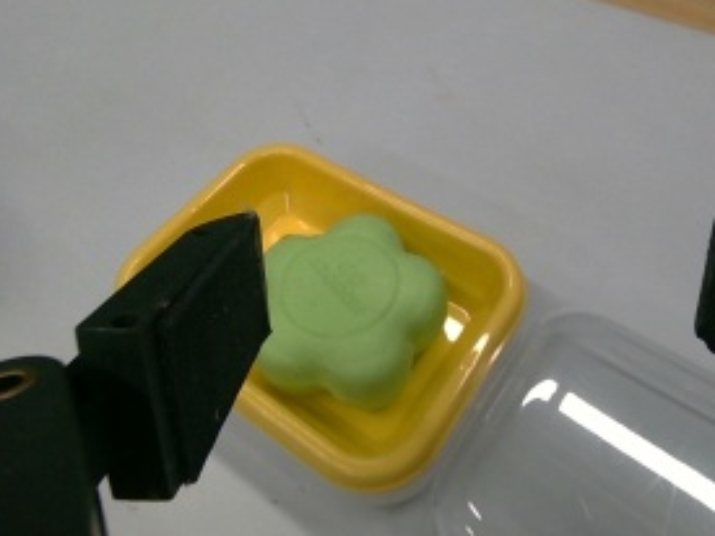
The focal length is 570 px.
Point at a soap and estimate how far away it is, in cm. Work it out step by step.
Pixel: (347, 308)
Opposite edges: (346, 400), (360, 214)
Size in the image = sqrt((360 - 346)**2 + (400 - 214)**2) = 187 px
Actual size ~ 6.3 cm
Distance from the camera = focal length * actual size / size in the image = 570 * 6.3 / 187 = 19.2 cm
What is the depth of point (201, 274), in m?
0.075
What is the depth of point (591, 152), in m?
0.270
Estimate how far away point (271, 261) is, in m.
0.188
